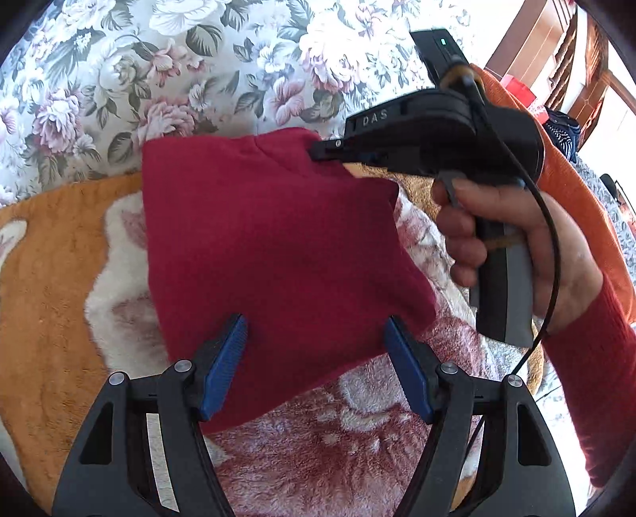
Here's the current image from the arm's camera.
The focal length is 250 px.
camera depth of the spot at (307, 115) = 28.9 cm.
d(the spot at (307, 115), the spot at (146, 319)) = 30.1 cm.
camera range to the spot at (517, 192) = 9.3 cm.
